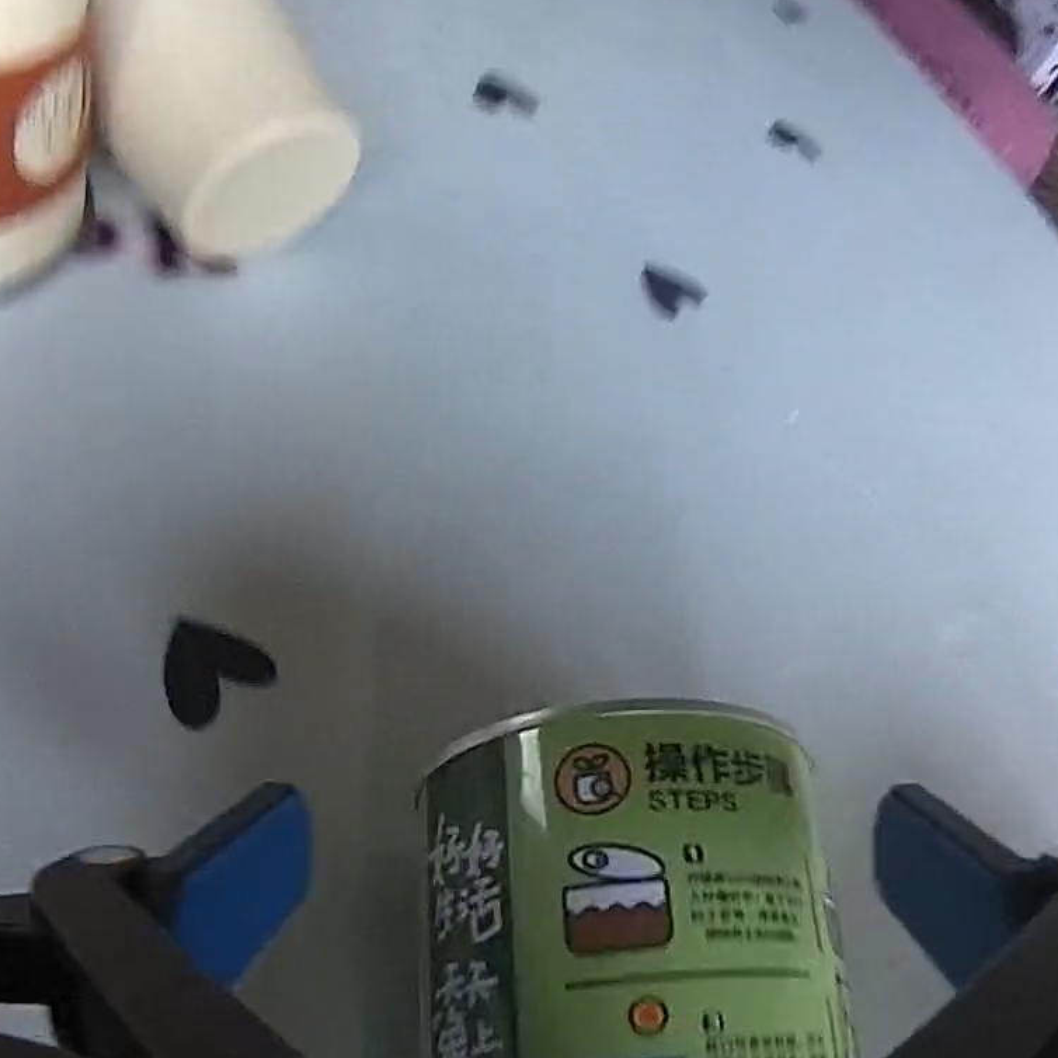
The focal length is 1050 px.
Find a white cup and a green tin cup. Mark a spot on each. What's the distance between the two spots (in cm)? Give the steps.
White cup: pixel (218, 112), depth ≈ 23.3 cm
Green tin cup: pixel (632, 922), depth ≈ 14.1 cm
Offset across the image ≈ 19.1 cm
Depth offset = 23.3 - 14.1 = 9.2 cm
Distance = √(offset across the image² + depth offset²) = √(19.1² + 9.2²) = 21.2 cm
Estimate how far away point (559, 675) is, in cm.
24.5
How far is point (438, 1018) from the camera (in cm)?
15.0
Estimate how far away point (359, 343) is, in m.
0.28
